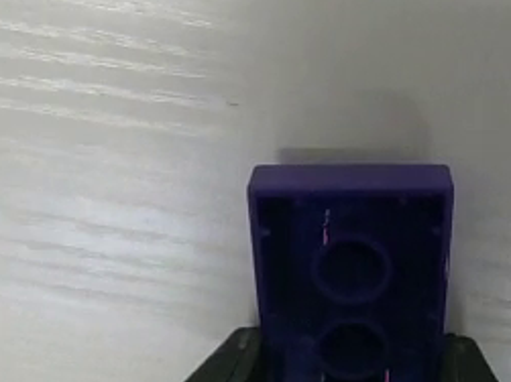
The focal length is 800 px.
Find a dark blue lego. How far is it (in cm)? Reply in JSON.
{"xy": [349, 238], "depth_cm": 12.4}
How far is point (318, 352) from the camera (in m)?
0.136
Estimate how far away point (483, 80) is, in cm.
12.7
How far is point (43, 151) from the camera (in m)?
0.135
